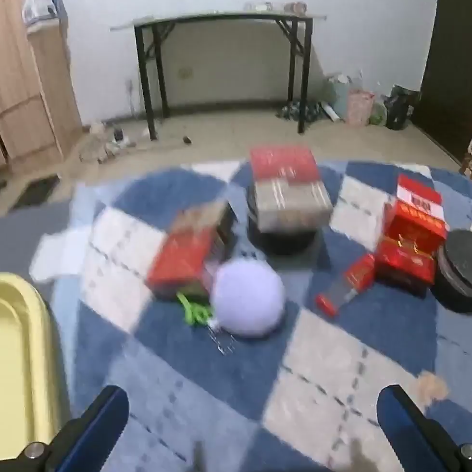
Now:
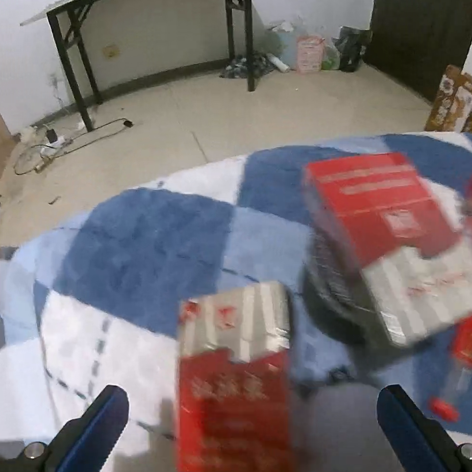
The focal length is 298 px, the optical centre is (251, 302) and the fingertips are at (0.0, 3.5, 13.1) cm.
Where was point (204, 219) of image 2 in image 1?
[208, 186]
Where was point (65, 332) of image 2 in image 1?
[108, 226]
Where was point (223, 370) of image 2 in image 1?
[187, 235]
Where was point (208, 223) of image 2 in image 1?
[210, 188]
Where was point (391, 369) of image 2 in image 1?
[295, 274]
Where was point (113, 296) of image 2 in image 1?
[143, 212]
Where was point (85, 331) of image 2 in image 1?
[121, 226]
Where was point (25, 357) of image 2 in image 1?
[77, 235]
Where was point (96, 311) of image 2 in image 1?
[131, 218]
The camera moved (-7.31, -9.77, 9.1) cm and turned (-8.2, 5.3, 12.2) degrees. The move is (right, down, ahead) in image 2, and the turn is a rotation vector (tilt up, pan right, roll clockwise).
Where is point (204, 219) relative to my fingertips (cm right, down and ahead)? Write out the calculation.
Match in image 1: (208, 186)
Lens distortion: too large to triangulate
Depth ≈ 18.4 cm
Right of the camera ≈ -3.0 cm
Down from the camera ≈ -5.3 cm
From the fingertips = (right, down, depth) - fingertips = (-3.0, -5.3, 18.4) - (0.0, 3.5, 13.1) = (-3.0, -8.8, 5.3) cm
Between the fingers? no
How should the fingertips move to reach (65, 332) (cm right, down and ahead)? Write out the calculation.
Match in image 1: (108, 226)
Lens distortion: too large to triangulate
Depth ≈ 15.3 cm
Right of the camera ≈ -11.2 cm
Down from the camera ≈ 1.8 cm
From the fingertips = (right, down, depth) - fingertips = (-11.2, 1.8, 15.3) - (0.0, 3.5, 13.1) = (-11.2, -1.7, 2.2) cm
Between the fingers? no
